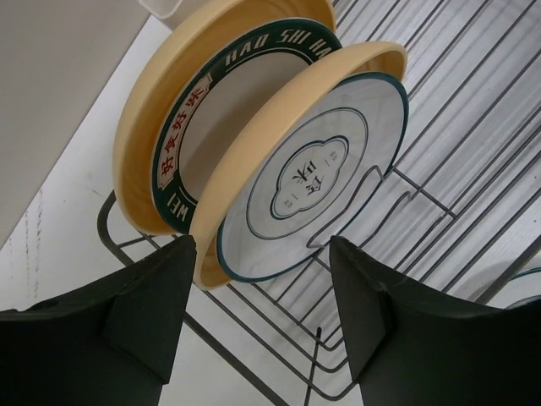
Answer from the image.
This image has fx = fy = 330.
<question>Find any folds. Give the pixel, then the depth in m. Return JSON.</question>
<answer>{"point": null, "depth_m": null}</answer>
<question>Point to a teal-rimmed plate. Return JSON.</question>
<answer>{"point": [182, 128]}</answer>
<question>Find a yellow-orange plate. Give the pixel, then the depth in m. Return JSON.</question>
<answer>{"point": [135, 144], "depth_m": 0.174}</answer>
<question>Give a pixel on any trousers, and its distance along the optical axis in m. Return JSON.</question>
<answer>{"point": null, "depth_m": null}</answer>
